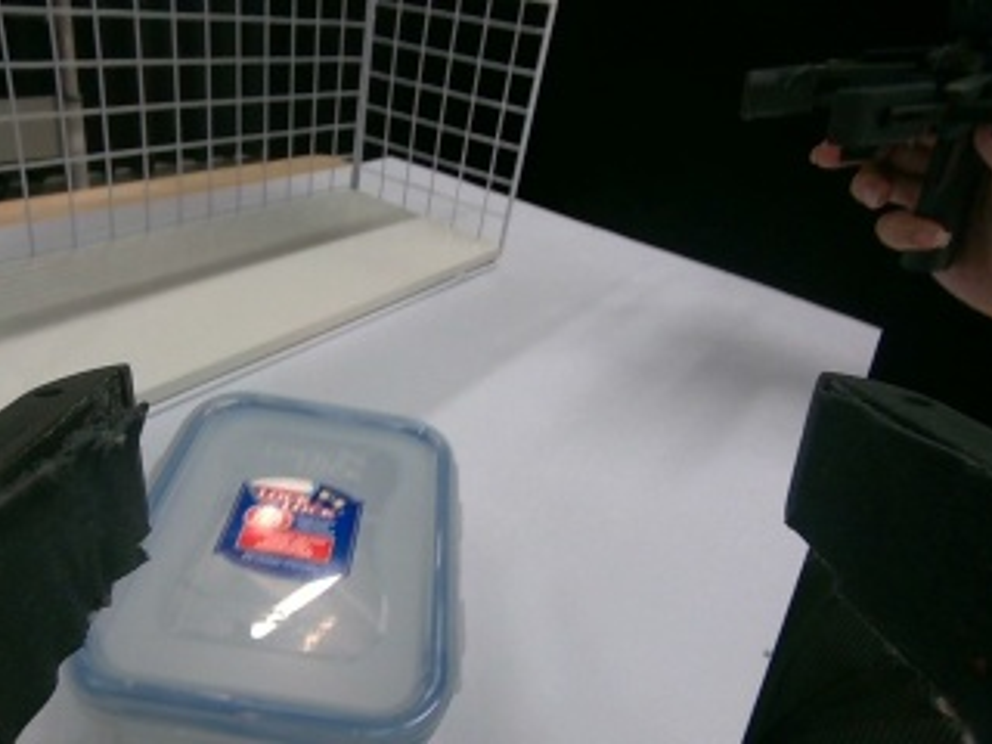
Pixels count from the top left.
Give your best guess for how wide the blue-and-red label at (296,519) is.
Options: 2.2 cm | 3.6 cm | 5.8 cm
3.6 cm
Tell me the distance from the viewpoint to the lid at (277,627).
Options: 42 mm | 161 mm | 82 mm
161 mm
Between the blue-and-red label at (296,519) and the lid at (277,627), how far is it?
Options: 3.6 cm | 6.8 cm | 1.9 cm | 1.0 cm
3.6 cm
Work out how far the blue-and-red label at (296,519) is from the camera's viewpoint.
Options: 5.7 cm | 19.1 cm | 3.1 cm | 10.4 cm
19.1 cm
